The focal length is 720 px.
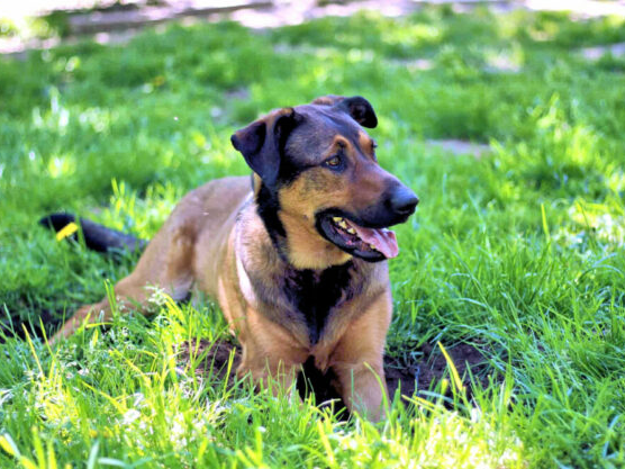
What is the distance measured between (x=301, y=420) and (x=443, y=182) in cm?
268

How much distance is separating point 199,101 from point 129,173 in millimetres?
2152

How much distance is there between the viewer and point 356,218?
297 centimetres

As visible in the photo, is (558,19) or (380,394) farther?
(558,19)

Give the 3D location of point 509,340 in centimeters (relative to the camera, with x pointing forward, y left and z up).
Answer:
(316, -86, -46)

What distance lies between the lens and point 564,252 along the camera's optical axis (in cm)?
385

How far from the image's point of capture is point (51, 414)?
2727mm

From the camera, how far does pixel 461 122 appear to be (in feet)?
21.9

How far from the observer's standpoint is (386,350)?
141 inches

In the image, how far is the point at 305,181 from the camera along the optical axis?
3.13m

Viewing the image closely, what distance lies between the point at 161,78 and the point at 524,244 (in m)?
5.74

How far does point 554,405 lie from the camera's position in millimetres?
2614

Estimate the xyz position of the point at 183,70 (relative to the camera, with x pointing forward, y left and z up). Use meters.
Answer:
(8.72, 1.56, 1.98)

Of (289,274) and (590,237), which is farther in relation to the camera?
(590,237)

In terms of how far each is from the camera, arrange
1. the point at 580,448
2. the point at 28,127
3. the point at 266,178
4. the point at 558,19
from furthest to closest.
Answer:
the point at 558,19 > the point at 28,127 > the point at 266,178 > the point at 580,448

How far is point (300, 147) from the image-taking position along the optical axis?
3.19 metres

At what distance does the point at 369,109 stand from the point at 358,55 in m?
5.54

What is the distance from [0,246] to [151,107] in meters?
3.08

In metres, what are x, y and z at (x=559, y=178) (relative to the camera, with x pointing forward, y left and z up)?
(5.09, -1.74, 0.40)

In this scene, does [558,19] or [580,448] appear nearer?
[580,448]

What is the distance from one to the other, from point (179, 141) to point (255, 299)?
11.5 feet

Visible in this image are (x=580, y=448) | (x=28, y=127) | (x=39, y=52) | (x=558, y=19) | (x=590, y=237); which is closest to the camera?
(x=580, y=448)

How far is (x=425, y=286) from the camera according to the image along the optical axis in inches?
149
